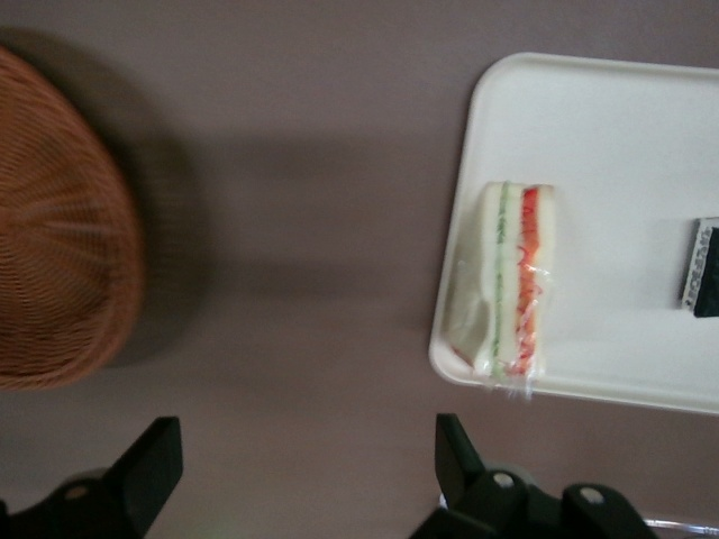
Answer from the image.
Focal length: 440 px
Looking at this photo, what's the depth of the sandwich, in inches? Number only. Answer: 11.3
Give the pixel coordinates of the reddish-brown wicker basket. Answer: (x=57, y=225)
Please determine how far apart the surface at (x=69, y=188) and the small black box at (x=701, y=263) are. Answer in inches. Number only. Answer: 19.3
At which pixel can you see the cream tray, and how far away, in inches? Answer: (x=629, y=168), 12.5 inches
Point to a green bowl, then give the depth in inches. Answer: Green bowl not found.
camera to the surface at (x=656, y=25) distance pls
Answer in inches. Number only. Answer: 11.2
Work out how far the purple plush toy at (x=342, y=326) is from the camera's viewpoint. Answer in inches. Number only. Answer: No purple plush toy visible.
